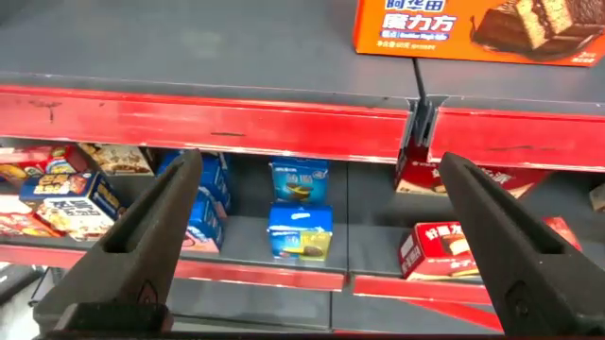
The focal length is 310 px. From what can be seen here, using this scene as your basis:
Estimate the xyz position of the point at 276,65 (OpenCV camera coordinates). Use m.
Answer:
(-0.018, -0.076, 0.228)

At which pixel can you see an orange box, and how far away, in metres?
[473,27], 0.208 metres

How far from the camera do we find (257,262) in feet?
1.859

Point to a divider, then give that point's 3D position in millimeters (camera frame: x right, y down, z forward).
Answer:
(419, 112), at (85, -40, 220)

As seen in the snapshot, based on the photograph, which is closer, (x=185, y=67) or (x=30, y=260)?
(x=185, y=67)

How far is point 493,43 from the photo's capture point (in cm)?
21.6

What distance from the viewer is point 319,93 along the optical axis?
0.688ft

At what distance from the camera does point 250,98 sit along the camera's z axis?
215 mm

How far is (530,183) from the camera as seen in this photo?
541 mm

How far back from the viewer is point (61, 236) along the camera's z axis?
0.594 metres

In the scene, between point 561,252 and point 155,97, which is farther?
point 155,97

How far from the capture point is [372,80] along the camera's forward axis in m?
0.216

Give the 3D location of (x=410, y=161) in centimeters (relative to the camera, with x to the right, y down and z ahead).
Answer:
(20.4, -1.3, 57.1)

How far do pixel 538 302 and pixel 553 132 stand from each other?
0.604 feet

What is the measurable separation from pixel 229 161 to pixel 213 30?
0.431m

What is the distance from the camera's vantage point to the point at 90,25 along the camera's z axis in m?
0.264

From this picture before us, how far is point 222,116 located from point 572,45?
0.809ft

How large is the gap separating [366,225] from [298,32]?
1.449 feet

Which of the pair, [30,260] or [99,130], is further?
[30,260]
